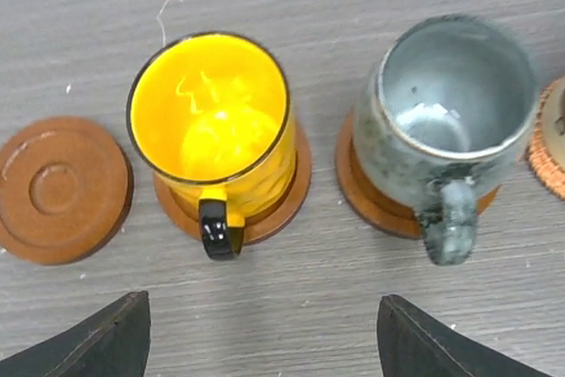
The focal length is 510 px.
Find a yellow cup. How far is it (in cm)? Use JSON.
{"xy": [212, 123], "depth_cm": 34.4}
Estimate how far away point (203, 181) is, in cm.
25.7
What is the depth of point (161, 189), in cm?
34.6
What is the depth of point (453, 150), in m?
0.325
